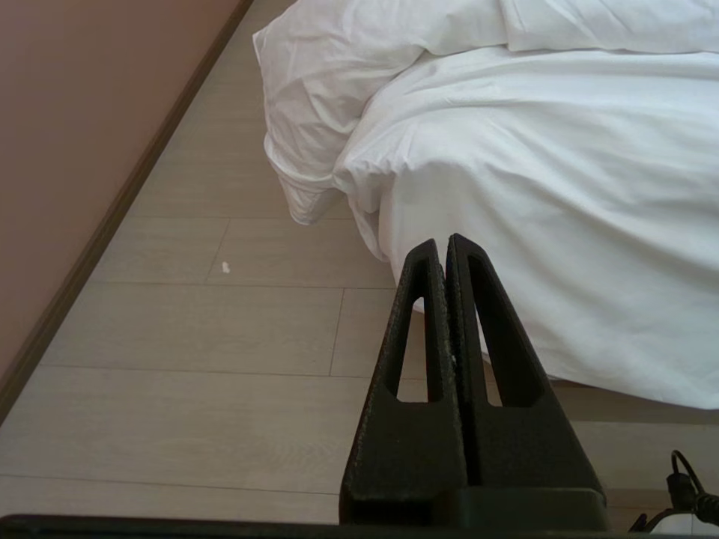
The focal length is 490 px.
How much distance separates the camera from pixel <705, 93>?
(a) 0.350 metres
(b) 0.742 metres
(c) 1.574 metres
a
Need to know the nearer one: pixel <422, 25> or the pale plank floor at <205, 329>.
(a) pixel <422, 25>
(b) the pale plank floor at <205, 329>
a
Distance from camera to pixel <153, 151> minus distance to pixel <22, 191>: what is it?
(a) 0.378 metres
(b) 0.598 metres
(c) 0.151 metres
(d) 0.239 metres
a
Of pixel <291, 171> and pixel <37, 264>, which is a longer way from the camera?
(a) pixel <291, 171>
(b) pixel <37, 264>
b
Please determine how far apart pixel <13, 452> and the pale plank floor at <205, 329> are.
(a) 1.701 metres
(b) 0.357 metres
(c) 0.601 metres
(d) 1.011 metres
b
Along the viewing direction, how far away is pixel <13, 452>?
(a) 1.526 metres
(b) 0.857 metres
b
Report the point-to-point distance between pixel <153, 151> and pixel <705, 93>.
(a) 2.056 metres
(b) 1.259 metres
b
